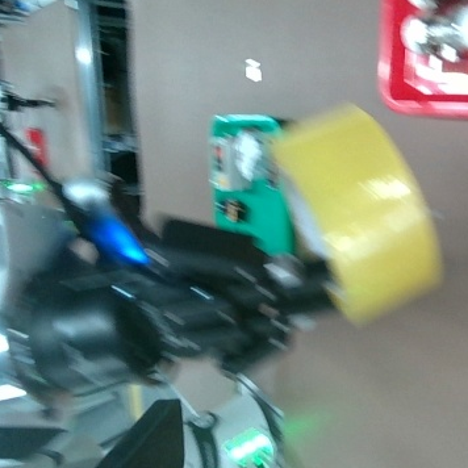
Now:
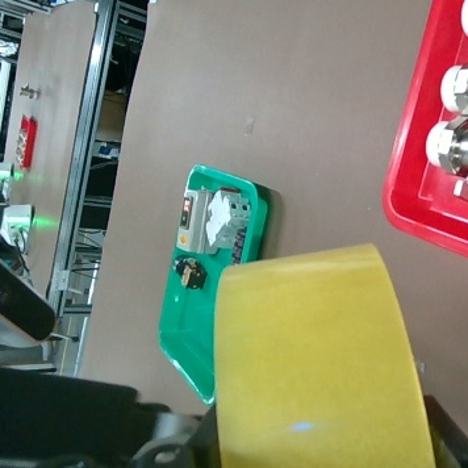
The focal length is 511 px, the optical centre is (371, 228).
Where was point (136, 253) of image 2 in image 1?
[178, 213]
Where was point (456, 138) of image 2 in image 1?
[427, 27]
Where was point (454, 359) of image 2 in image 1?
[462, 201]
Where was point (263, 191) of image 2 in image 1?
[281, 122]
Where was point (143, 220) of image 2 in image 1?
[177, 183]
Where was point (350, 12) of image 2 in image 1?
out of view
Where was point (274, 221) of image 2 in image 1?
hidden
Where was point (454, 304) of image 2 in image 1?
[453, 160]
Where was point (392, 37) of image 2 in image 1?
out of view
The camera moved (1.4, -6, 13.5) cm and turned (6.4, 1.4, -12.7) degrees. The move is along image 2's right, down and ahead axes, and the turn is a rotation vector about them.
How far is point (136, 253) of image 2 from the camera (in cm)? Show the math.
Same point in image 1: (178, 213)
Lens distortion: small
With the camera's turn undone = (178, 213) rotated by (-6.4, -1.4, 12.7) degrees = (166, 226)
Parallax in x = 166 - 136 = 30 px
Pixels from centre = 166 - 371 = -205 px
Depth = (focal length * move right - pixels from centre * move ahead) / parallax = (511 * 1.4 - (-205) * 13.5) / 30 = (715.4 - (-2767.5)) / 30 = 3482.9 / 30 = 116.1 cm
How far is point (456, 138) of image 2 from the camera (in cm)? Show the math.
Same point in image 1: (427, 27)
Lens distortion: small
With the camera's turn undone = (427, 27) rotated by (-6.4, -1.4, 12.7) degrees = (448, 105)
Parallax in y = 105 - 138 = -33 px
Pixels from centre = 105 - 228 = -123 px
Depth = (focal length * move down - pixels from centre * move ahead) / parallax = (511 * (-6) - (-123) * 13.5) / (-33) = (-3066 - (-1660.5)) / (-33) = -1405.5 / (-33) = 42.6 cm
